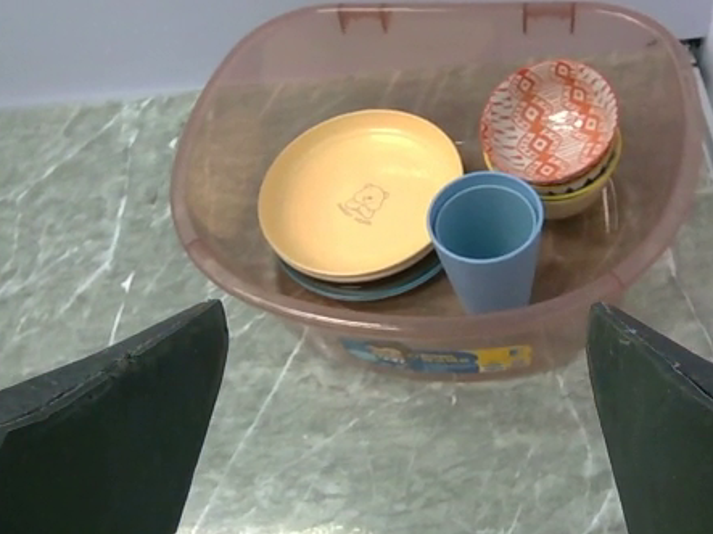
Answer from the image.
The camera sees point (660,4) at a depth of 66.4 centimeters.
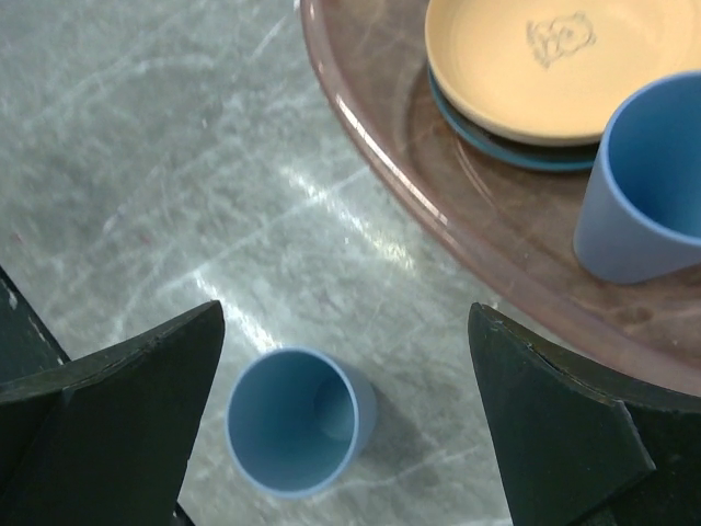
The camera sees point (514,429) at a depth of 10.8 centimeters.
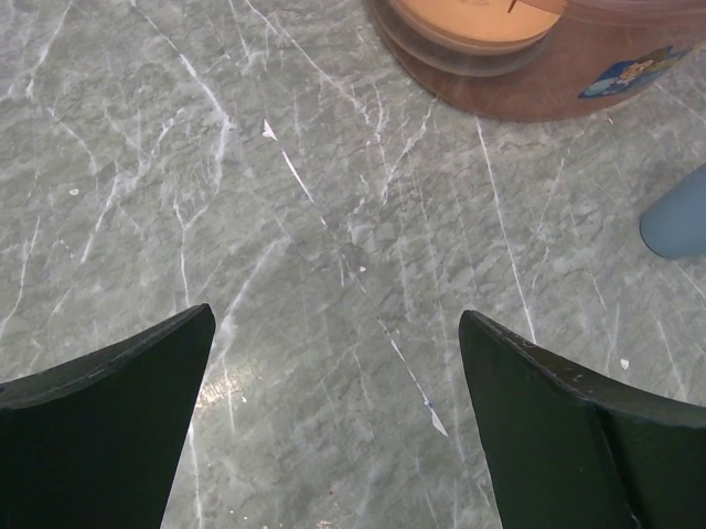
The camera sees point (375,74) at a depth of 44.9 centimeters.
